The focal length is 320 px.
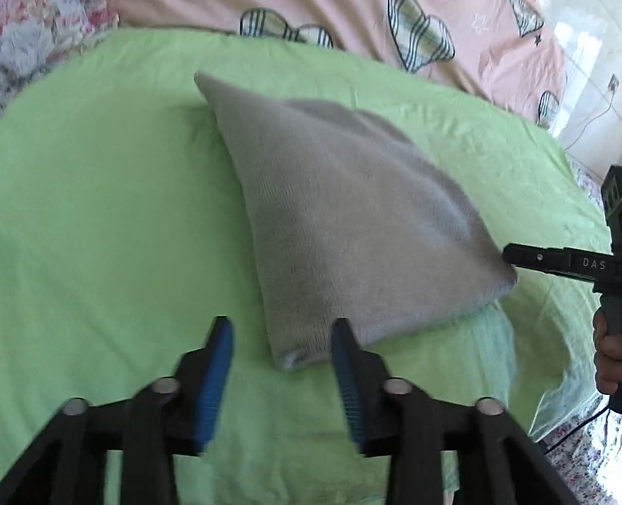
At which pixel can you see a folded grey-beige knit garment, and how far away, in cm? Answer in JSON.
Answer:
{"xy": [354, 218], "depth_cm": 21.1}

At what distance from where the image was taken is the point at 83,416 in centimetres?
5.7

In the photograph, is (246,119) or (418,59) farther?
(418,59)

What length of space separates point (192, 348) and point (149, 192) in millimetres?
140

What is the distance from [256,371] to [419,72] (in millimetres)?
746

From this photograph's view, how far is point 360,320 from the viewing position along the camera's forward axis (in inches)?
6.80

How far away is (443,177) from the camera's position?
0.973ft

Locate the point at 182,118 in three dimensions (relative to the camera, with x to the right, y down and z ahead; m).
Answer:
(-0.145, -0.153, 0.318)

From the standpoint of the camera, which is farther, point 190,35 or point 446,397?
point 190,35

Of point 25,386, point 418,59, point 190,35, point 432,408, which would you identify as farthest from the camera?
point 418,59

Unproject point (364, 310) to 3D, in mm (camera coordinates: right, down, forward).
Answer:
(31, 33, 177)

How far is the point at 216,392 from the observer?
8.1 centimetres

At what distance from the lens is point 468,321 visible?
9.91 inches

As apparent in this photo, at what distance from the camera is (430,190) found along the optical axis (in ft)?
0.882

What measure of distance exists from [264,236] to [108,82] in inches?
14.28

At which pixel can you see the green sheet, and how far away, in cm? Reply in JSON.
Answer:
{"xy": [56, 233], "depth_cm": 17.5}

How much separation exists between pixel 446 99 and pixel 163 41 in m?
0.609

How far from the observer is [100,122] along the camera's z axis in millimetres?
276

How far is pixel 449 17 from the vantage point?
1.779ft
